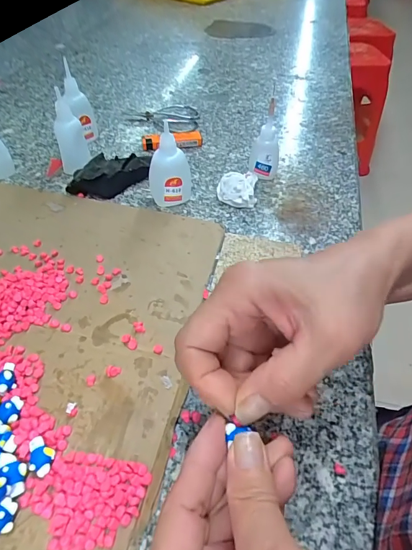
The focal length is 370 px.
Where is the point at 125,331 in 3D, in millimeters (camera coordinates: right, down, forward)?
(-64, 45, 296)

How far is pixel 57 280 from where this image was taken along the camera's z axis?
32.6cm

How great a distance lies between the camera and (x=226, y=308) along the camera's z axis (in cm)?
17.8

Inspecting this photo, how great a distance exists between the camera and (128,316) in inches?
12.10

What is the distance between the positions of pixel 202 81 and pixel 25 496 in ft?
2.177

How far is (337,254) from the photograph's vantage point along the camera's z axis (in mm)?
205

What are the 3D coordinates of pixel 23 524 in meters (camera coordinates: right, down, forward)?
(-0.103, 0.141, 0.209)

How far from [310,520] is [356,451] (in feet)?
0.177

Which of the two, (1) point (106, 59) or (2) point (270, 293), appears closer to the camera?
(2) point (270, 293)

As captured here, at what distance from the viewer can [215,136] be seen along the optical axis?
0.526 meters

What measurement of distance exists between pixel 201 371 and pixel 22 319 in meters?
0.187

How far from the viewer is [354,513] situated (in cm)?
22.1

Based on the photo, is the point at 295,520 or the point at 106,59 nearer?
the point at 295,520

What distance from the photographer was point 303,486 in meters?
0.230

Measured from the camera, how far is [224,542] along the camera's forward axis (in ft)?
0.548

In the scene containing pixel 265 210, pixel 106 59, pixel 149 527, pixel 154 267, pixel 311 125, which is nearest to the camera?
pixel 149 527

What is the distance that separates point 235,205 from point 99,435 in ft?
0.886

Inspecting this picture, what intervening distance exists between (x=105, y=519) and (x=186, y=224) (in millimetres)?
265

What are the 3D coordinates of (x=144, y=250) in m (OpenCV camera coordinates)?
(-0.060, -0.024, 0.361)

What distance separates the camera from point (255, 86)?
26.02 inches

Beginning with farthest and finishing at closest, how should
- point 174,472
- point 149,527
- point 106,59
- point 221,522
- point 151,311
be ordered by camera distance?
point 106,59 → point 151,311 → point 174,472 → point 149,527 → point 221,522

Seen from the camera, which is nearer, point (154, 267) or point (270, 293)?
point (270, 293)

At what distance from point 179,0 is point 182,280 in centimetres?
107.5
